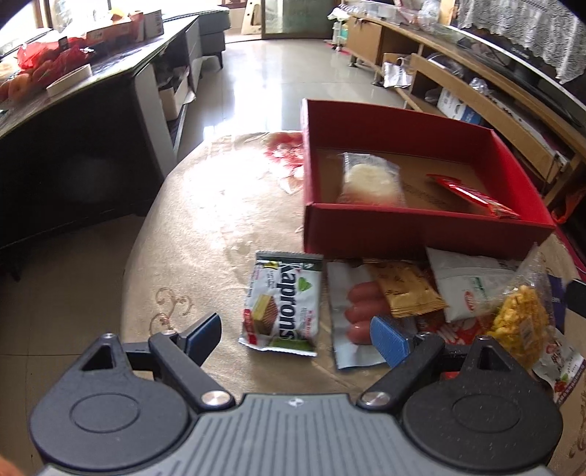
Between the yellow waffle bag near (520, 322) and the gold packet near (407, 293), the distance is 10.9 cm.
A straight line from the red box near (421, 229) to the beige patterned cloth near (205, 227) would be 20.1 cm long.
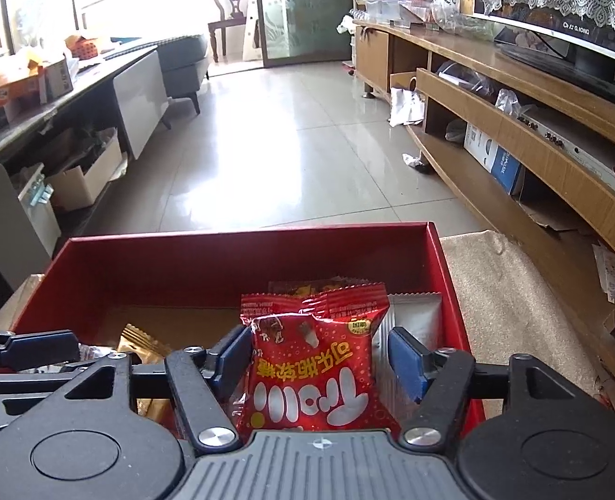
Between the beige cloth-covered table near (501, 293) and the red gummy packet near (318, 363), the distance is 17.7 cm.
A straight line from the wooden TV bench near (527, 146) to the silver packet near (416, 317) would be 43.4 cm long.
